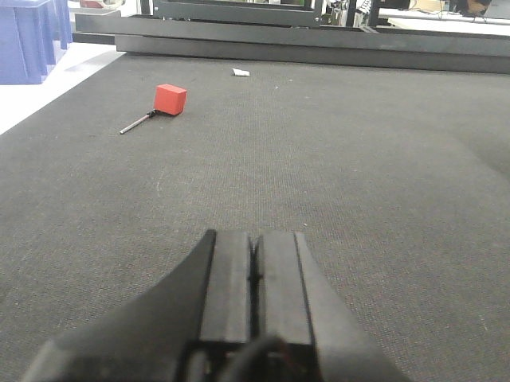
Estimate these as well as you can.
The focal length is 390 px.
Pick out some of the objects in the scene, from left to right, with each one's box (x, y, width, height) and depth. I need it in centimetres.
blue plastic bin: [0, 0, 72, 84], 74.7 cm
red cube: [154, 84, 32, 31], 58.5 cm

